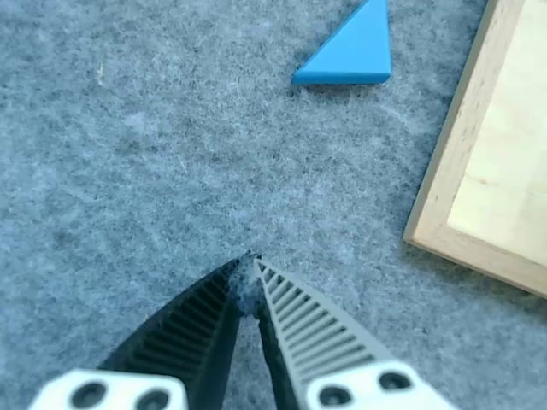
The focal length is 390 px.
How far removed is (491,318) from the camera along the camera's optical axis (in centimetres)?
13.5

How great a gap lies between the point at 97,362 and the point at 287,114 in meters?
0.103

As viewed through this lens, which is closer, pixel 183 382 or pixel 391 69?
pixel 183 382

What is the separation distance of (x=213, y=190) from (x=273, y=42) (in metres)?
0.057

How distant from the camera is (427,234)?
12.7cm

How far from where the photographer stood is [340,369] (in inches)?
3.10

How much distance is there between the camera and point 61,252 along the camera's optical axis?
126 mm

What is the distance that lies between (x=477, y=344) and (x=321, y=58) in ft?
0.366

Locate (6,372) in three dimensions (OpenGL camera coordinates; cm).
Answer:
(-8.4, -5.2, -12.1)

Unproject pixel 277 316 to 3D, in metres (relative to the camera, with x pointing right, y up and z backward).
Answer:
(0.001, -0.028, -0.097)

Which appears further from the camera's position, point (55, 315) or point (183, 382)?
point (55, 315)

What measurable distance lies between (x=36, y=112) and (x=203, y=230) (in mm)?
68

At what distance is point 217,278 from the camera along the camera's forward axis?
0.377 ft

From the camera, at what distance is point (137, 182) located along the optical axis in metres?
0.130

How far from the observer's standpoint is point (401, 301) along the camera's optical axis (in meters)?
0.133

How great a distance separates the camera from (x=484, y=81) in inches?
5.22

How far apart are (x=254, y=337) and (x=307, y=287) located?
3.4cm

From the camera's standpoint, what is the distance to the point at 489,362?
13.4 centimetres

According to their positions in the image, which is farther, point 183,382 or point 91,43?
point 91,43

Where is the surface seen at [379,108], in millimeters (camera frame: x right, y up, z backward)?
(38, 35, -138)

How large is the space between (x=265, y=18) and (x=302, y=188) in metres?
0.062
